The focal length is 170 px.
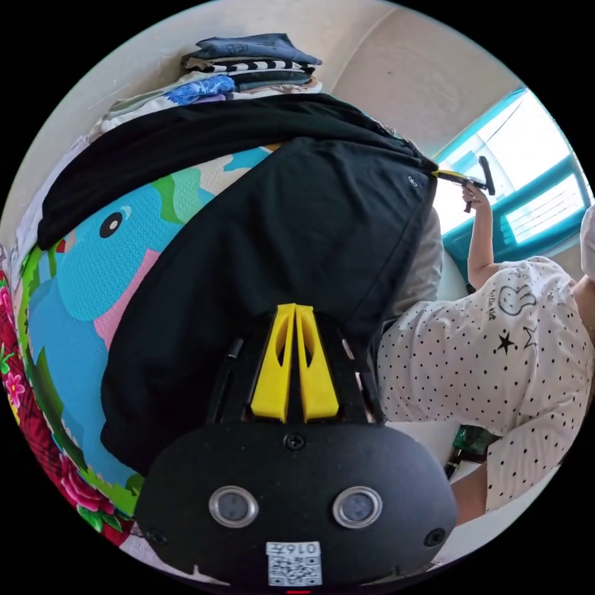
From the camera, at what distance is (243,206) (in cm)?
18.8

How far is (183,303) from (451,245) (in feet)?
6.637

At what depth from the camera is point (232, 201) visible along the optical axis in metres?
0.185

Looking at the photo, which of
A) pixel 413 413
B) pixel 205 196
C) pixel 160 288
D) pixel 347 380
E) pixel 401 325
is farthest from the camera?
pixel 401 325

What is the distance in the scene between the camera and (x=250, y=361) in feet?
0.259

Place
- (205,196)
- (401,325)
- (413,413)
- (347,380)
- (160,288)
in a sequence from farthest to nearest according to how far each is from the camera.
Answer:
(401,325), (413,413), (205,196), (160,288), (347,380)

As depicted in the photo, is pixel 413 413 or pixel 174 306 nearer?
pixel 174 306

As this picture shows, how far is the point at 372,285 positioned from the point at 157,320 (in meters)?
0.263

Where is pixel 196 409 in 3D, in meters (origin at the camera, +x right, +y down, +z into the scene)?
(-0.107, 0.109, 0.140)

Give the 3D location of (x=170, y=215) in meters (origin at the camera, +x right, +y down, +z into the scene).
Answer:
(-0.162, -0.110, 0.167)

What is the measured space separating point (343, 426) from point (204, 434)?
4.8 cm

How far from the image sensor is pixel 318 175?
0.232 meters

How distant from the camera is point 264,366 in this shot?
0.253 feet

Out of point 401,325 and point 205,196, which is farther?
point 401,325

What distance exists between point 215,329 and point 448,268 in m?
1.908

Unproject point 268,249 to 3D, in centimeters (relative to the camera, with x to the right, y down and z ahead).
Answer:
(-3.6, -6.1, 19.0)

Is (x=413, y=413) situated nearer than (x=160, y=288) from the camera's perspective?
No

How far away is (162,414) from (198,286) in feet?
0.477

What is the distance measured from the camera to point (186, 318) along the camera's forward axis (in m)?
0.155

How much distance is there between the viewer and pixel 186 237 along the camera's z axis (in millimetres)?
164

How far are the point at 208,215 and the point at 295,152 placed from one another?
0.187 meters

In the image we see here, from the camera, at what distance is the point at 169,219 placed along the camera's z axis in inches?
6.51

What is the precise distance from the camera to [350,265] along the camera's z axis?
217mm
